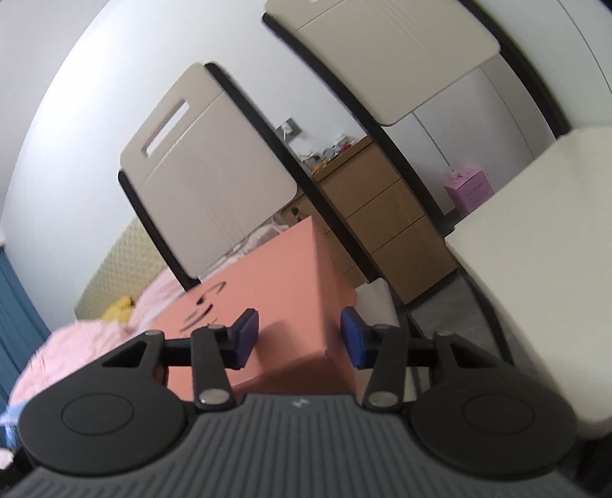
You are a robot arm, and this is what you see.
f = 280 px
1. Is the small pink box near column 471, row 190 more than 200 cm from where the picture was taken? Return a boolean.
false
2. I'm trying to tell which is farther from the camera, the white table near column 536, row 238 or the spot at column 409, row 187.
spot at column 409, row 187
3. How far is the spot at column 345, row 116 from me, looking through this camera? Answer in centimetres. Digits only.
118.8
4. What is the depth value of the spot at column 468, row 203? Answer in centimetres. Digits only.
91.9
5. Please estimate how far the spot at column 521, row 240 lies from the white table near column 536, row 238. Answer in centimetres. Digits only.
2.0
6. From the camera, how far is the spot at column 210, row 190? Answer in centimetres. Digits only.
48.8
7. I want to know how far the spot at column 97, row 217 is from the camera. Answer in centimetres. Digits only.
152.9
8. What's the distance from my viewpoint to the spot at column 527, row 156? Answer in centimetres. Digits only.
51.9
